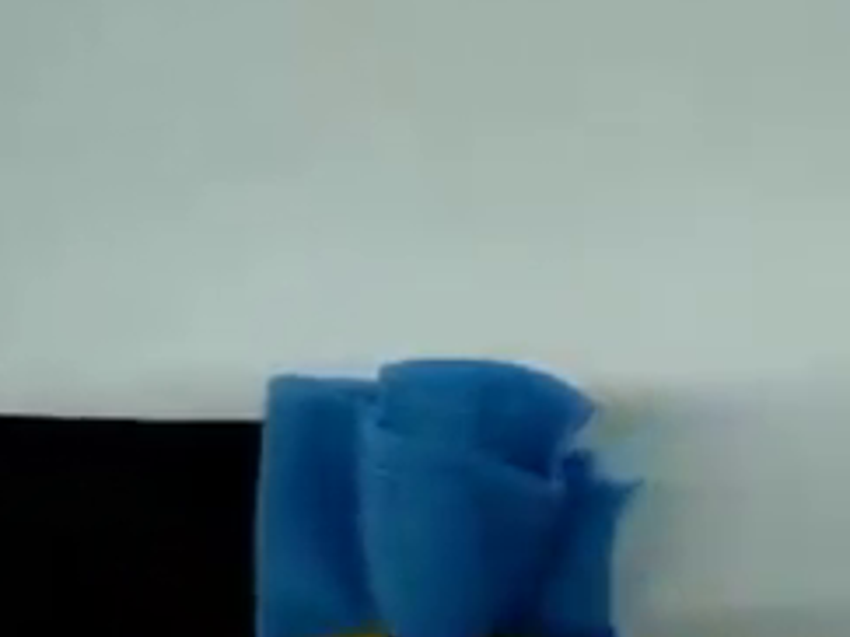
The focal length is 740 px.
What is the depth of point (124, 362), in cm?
16.4
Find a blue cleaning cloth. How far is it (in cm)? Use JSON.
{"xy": [435, 516], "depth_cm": 10.0}
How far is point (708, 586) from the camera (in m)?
0.124
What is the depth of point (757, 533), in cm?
12.2
